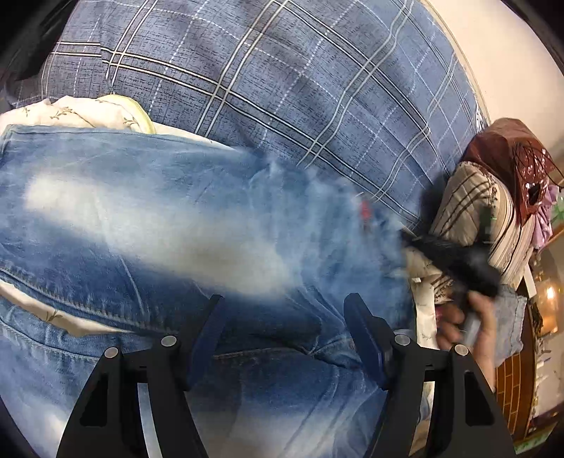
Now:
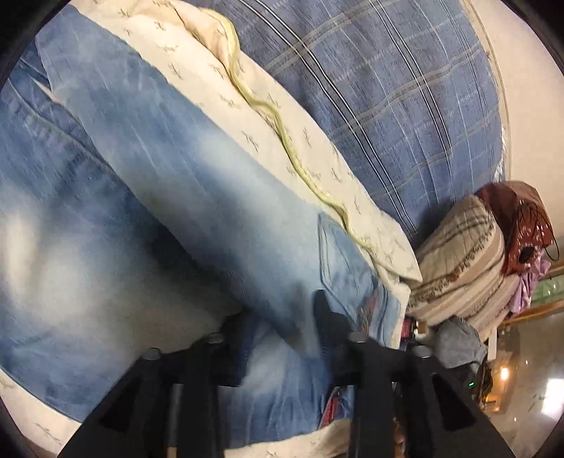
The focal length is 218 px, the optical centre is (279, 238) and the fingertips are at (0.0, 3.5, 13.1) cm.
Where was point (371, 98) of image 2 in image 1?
[323, 112]
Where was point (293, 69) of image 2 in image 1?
[224, 120]
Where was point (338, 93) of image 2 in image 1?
[284, 122]
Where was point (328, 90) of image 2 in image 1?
[272, 124]
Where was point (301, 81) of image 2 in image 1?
[239, 128]
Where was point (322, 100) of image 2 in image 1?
[270, 138]
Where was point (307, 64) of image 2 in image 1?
[236, 107]
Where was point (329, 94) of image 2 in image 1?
[276, 128]
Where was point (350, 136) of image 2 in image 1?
[316, 160]
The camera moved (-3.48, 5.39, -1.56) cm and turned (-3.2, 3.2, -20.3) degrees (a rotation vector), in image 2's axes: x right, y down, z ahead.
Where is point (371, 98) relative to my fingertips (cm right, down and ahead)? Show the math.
Same point in image 1: (323, 112)
Lens distortion: too large to triangulate
Depth ≈ 22.2 cm
Right of the camera ≈ 12.0 cm
Down from the camera ≈ -18.3 cm
From the fingertips = (right, down, depth) − fingertips = (12.0, -18.3, 22.2) − (0.0, 3.5, 13.1) = (12.0, -21.8, 9.1) cm
Between the fingers? no
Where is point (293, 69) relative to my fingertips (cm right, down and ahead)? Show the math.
Same point in image 1: (224, 120)
Lens distortion: too large to triangulate
Depth ≈ 19.8 cm
Right of the camera ≈ 1.5 cm
Down from the camera ≈ -19.7 cm
From the fingertips = (right, down, depth) − fingertips = (1.5, -19.7, 19.8) − (0.0, 3.5, 13.1) = (1.5, -23.2, 6.7) cm
Between the fingers? no
